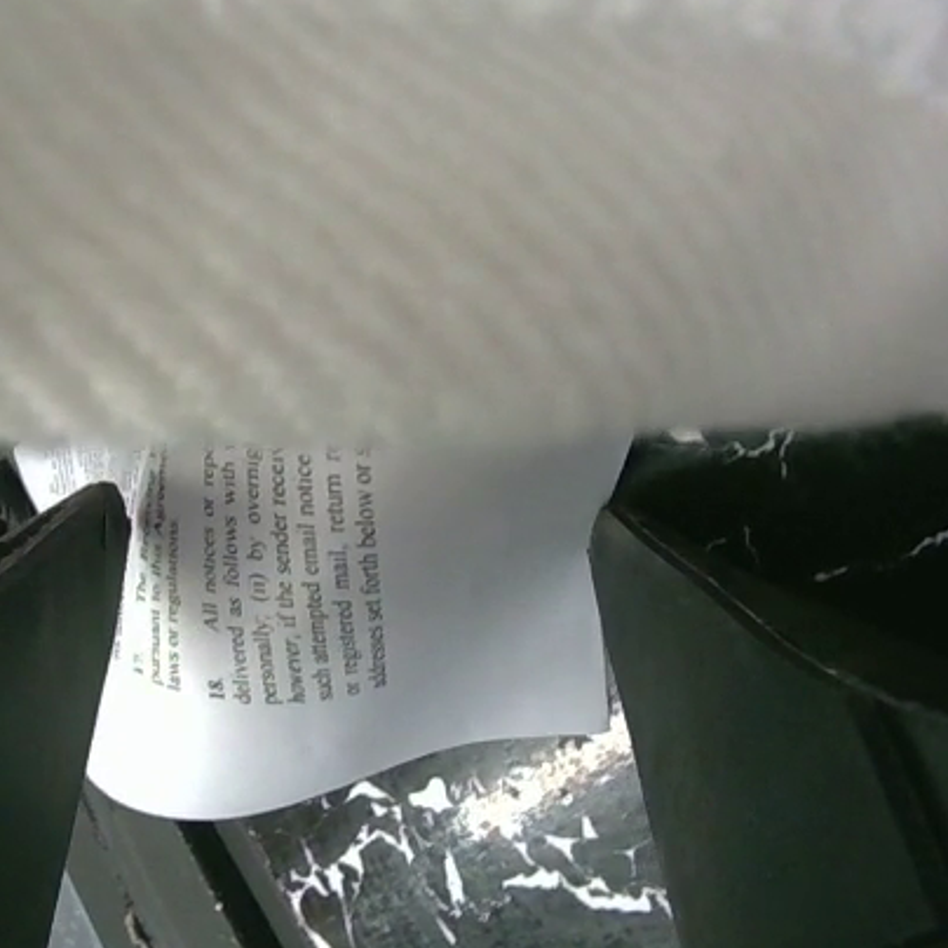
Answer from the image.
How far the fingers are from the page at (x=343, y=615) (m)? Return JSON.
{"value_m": 0.017}
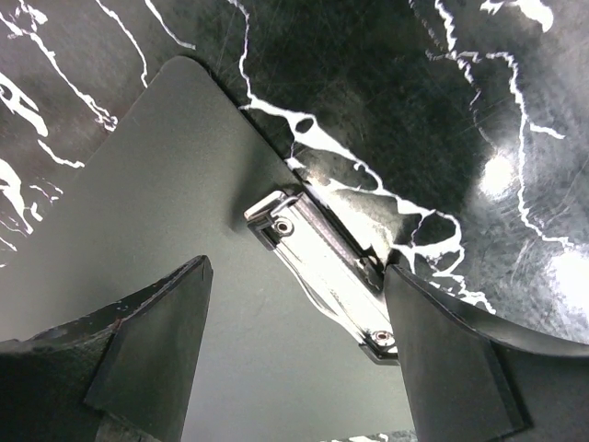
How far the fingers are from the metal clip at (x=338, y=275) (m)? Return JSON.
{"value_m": 0.019}
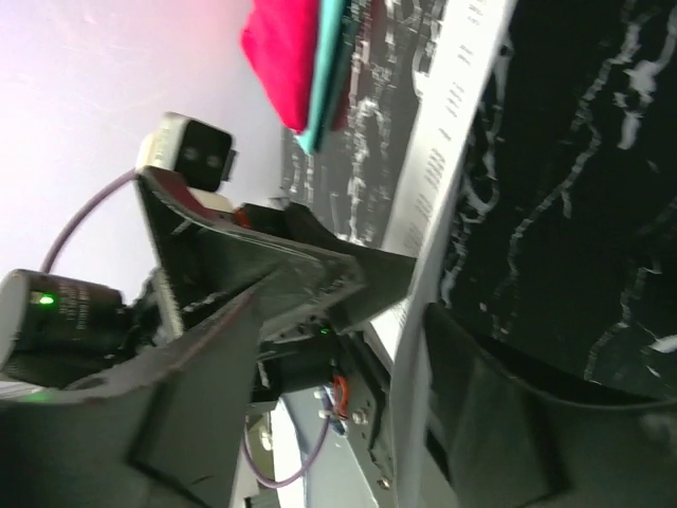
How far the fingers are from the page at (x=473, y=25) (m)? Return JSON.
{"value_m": 0.153}
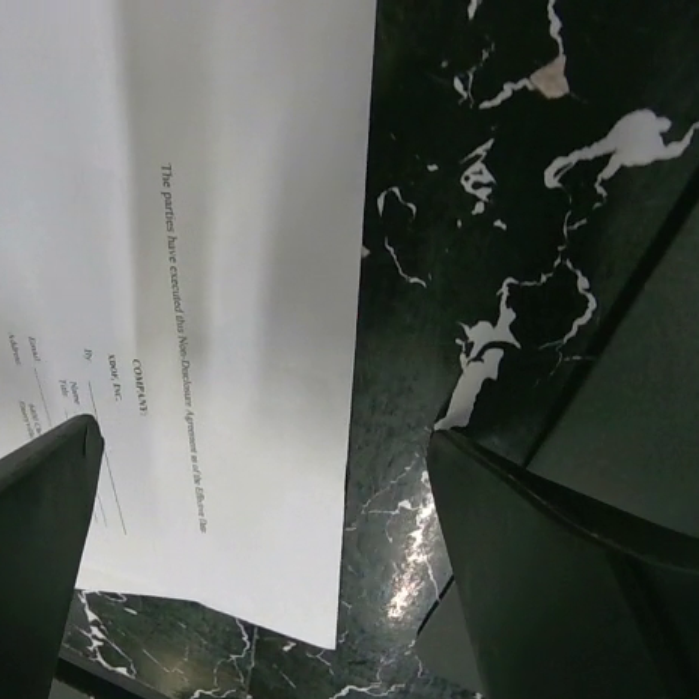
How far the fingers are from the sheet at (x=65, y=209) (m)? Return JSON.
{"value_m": 0.081}
